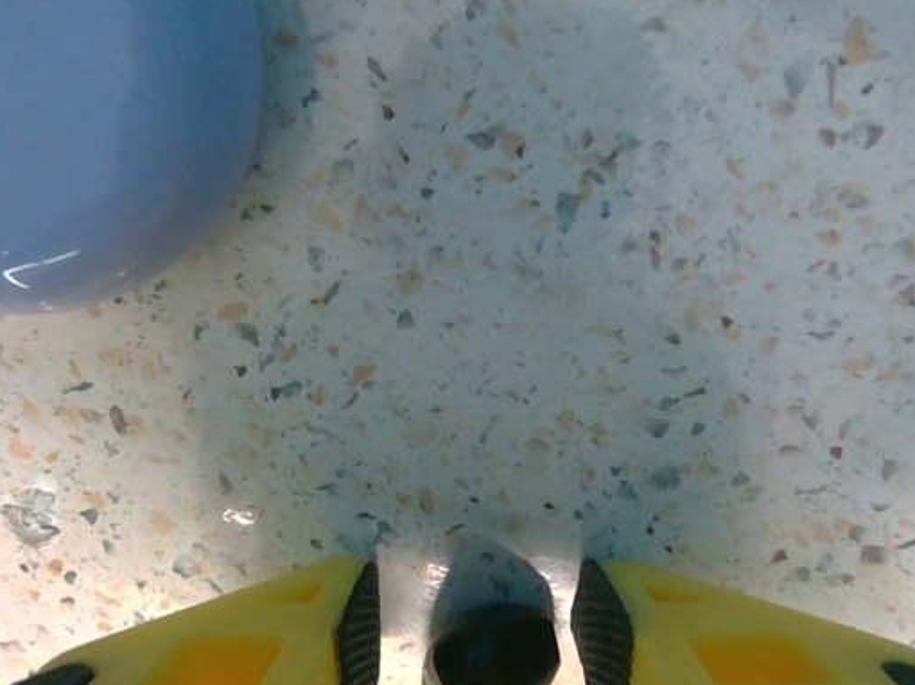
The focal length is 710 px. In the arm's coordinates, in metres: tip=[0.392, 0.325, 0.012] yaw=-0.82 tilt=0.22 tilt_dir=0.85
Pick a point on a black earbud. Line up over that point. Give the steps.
Black earbud: pixel (496, 666)
Where the gripper would land: (481, 590)
Error right in the image ≈ 0.002 m
Error up in the image ≈ -0.006 m
Image right, in the arm's axes = (cos(yaw), sin(yaw)) = (cos(-0.82), sin(-0.82)) = (0.682, -0.731)
Image up, in the arm's axes = (-sin(yaw), cos(yaw)) = (0.731, 0.682)
Move = error right × image right + error up × image up = 0.002 × (0.682, -0.731) + (-0.006) × (0.731, 0.682) = (-0.003, -0.006) m
New position = tip + move = (0.392, 0.325) + (-0.003, -0.006) = (0.389, 0.319) m
Length of the move = √((-0.003)² + (-0.006)²) = 0.007 m
Lined up before moving (within 0.02 m)? 0.007 < 0.02, so yes
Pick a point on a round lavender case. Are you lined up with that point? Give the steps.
Round lavender case: pixel (47, 90)
Where the gripper would land: (481, 590)
Error right in the image ≈ -0.035 m
Error up in the image ≈ 0.062 m
Image right, in the arm's axes = (cos(yaw), sin(yaw)) = (cos(-0.82), sin(-0.82)) = (0.682, -0.731)
Image up, in the arm's axes = (-sin(yaw), cos(yaw)) = (0.731, 0.682)
Move = error right × image right + error up × image up = -0.035 × (0.682, -0.731) + 0.062 × (0.731, 0.682) = (0.021, 0.068) m
New position = tip + move = (0.392, 0.325) + (0.021, 0.068) = (0.413, 0.393) m
Length of the move = √(0.021² + 0.068²) = 0.071 m
Lined up (within 0.02 m)? 0.071 ≥ 0.02, so no
